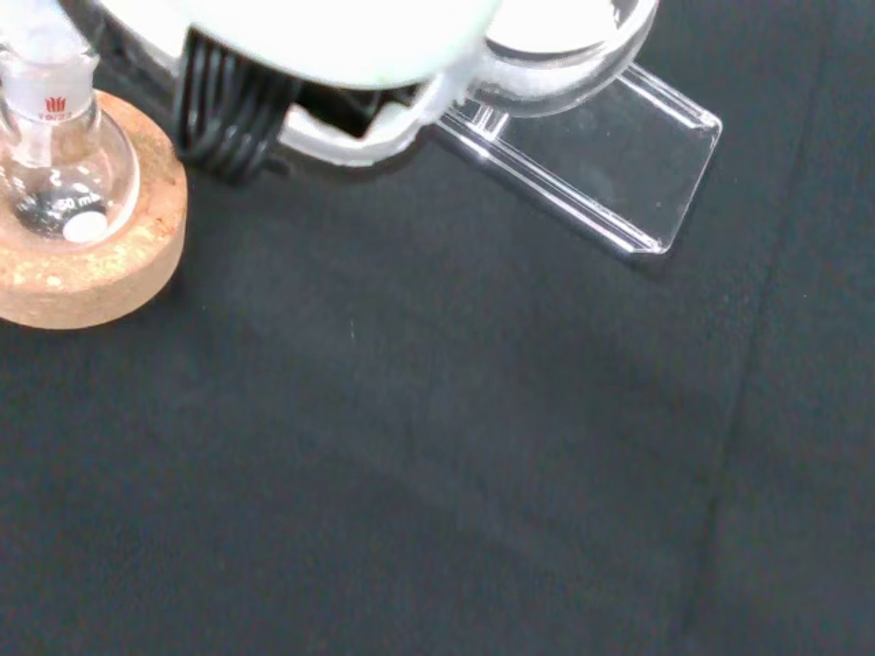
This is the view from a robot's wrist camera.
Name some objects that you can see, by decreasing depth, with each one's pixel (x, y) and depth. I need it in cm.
1. clear plastic tray: [625, 167], 38.7 cm
2. glass round-bottom flask: [88, 190], 25.3 cm

